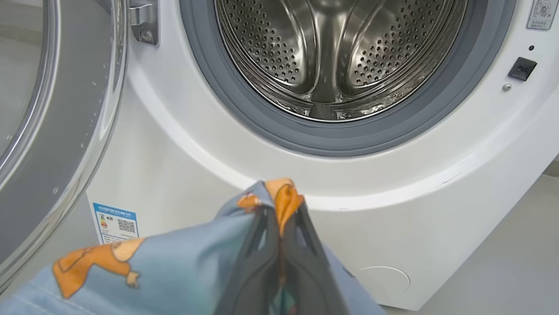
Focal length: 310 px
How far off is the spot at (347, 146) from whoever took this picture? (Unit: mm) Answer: 382 millimeters
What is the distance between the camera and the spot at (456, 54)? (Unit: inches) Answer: 12.6 inches
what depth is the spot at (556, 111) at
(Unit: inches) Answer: 12.2 inches
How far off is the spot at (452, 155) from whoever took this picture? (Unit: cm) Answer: 37.0 centimeters
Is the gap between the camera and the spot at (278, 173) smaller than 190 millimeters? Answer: No
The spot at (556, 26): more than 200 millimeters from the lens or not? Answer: Yes
